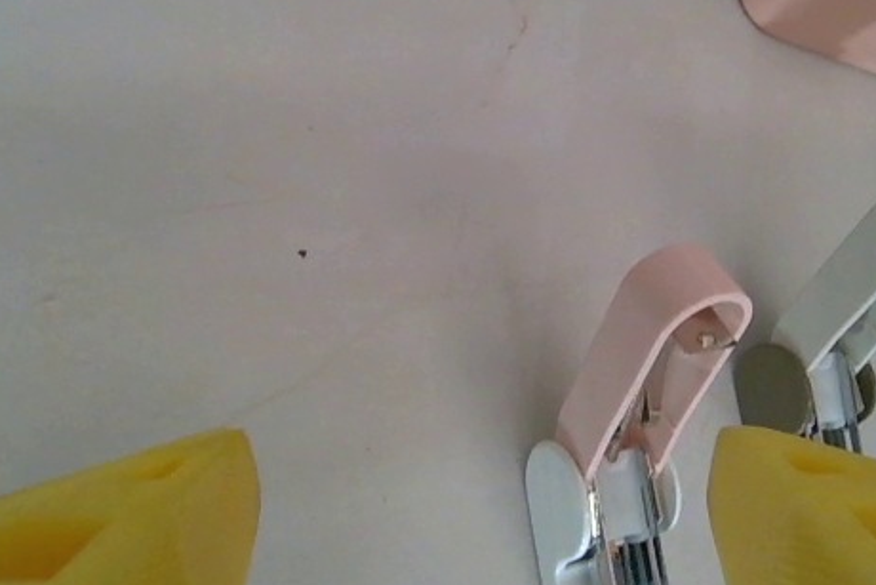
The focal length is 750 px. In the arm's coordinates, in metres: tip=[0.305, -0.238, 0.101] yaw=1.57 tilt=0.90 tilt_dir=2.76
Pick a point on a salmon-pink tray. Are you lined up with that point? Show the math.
Salmon-pink tray: at (852, 46)
Where the gripper would land if lowered straight down: (323, 470)
Gap right in the picture ≈ 0.173 m
Gap up in the picture ≈ 0.138 m
Picture right, in the arm's axes = (cos(yaw), sin(yaw)) = (cos(1.57), sin(1.57)) = (0.001, 1.000)
Picture up, in the arm's axes = (-sin(yaw), cos(yaw)) = (-1.000, 0.001)
Move = gap right × picture right + gap up × picture up = 0.173 × (0.001, 1.000) + 0.138 × (-1.000, 0.001) = (-0.138, 0.173) m
Goal = tip + move = (0.305, -0.238) + (-0.138, 0.173) = (0.167, -0.065) m
Length of the move = √((-0.138)² + 0.173²) = 0.221 m
Lined up (within 0.02 m)? 0.221 ≥ 0.02, so no
